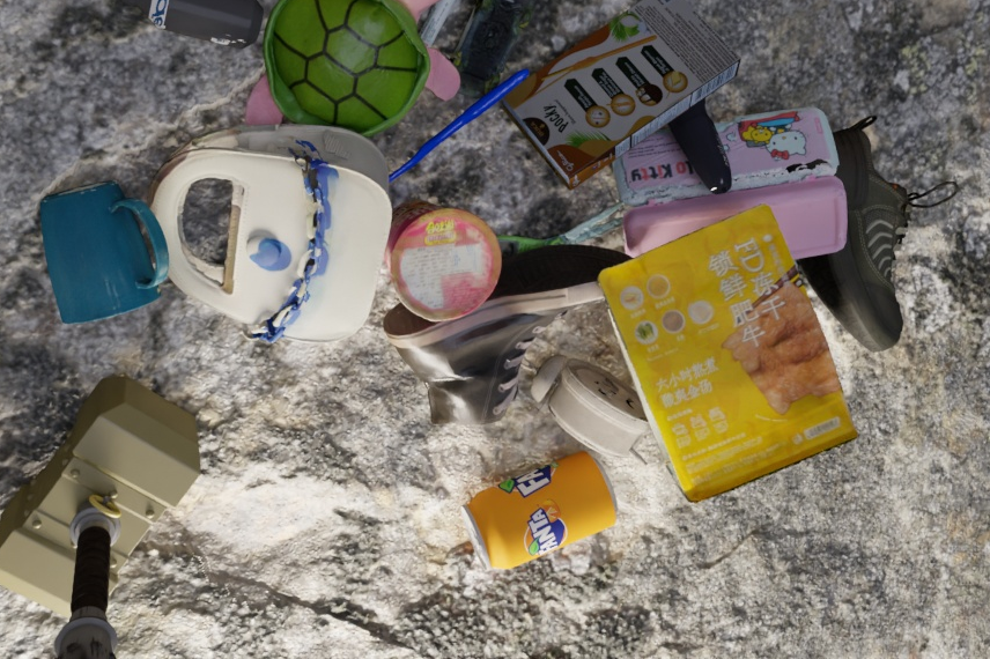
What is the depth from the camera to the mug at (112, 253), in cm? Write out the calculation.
Edge pixels: (88, 185), (121, 313)
Actual size across the line of sight ≈ 10.8 cm
Size in the image = √((121 − 88)² + (313 − 185)²) = 132 px
Focal length ≈ 1060 px
Depth = focal length × actual size ÷ size in the image = 1060 × 10.8 ÷ 132 = 86.7 cm
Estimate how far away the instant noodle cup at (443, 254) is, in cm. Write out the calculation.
Edge pixels: (432, 205), (432, 322)
Actual size across the line of sight ≈ 10.3 cm
Size in the image = 322 − 205 = 117 px
Depth = focal length × actual size ÷ size in the image = 1060 × 10.3 ÷ 117 = 93.3 cm
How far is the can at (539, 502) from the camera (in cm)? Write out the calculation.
Edge pixels: (471, 540), (608, 483)
Actual size across the line of sight ≈ 14.6 cm
Size in the image = √((608 − 471)² + (540 − 483)²) = 148 px
Depth = focal length × actual size ÷ size in the image = 1060 × 14.6 ÷ 148 = 104.6 cm
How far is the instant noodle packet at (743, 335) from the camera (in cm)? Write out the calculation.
Edge pixels: (681, 236), (775, 470)
Actual size across the line of sight ≈ 22.2 cm
Size in the image = √((775 − 681)² + (470 − 236)²) = 252 px
Depth = focal length × actual size ÷ size in the image = 1060 × 22.2 ÷ 252 = 93.4 cm
